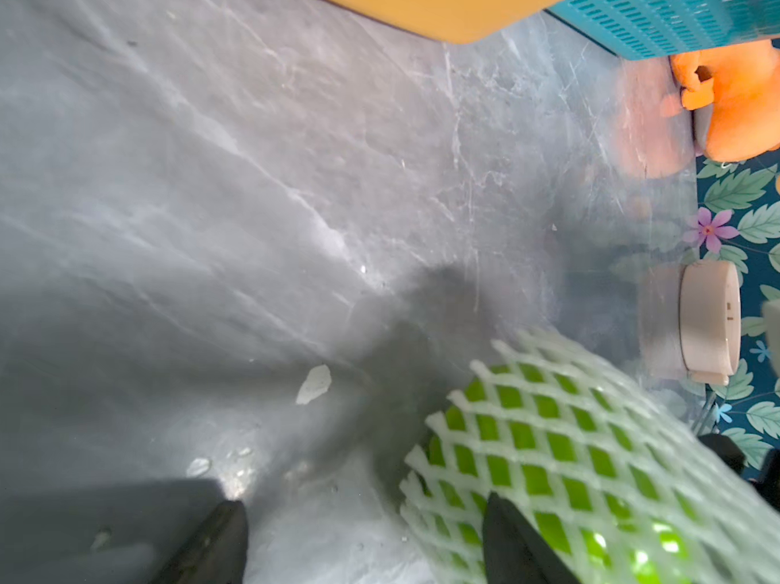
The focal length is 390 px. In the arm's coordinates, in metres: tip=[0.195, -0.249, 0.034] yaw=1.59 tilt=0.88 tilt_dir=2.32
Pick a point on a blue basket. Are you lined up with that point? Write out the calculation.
Blue basket: at (710, 2)
Spot straight below the gripper: (316, 489)
Offset right in the image ~ 0.203 m
Offset up in the image ~ 0.209 m
Image right, in the arm's axes = (cos(yaw), sin(yaw)) = (cos(1.59), sin(1.59)) = (-0.019, 1.000)
Image up, in the arm's axes = (-sin(yaw), cos(yaw)) = (-1.000, -0.019)
Move = offset right * image right + offset up * image up = 0.203 * (-0.019, 1.000) + 0.209 * (-1.000, -0.019) = (-0.213, 0.199) m
Goal = tip + move = (0.195, -0.249) + (-0.213, 0.199) = (-0.018, -0.050) m
Distance to move = sqrt((-0.213)**2 + 0.199**2) = 0.291 m
Lined up (within 0.02 m)? 0.291 >= 0.02, so no
